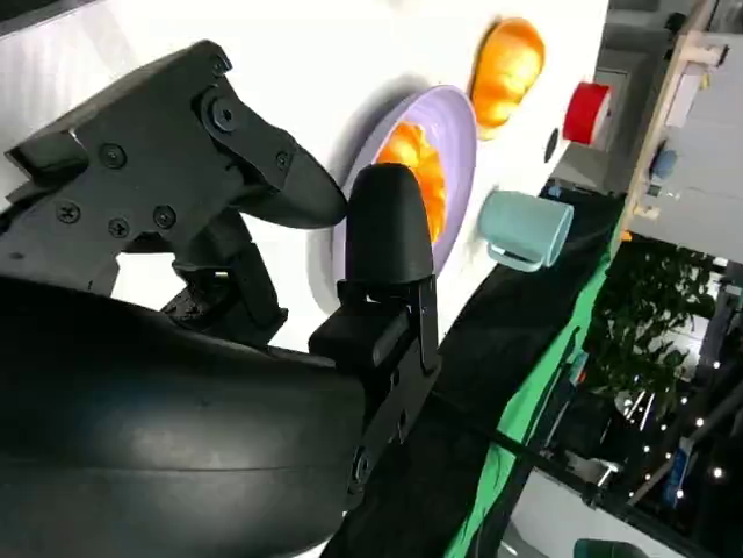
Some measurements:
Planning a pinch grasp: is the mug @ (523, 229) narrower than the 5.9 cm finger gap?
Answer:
no
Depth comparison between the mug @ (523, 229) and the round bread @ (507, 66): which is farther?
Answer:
The mug is further away.
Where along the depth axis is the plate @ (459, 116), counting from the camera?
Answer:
Depth: 14.6 in.
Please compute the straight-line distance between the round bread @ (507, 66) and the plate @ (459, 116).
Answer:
Roughly 2.9 in.
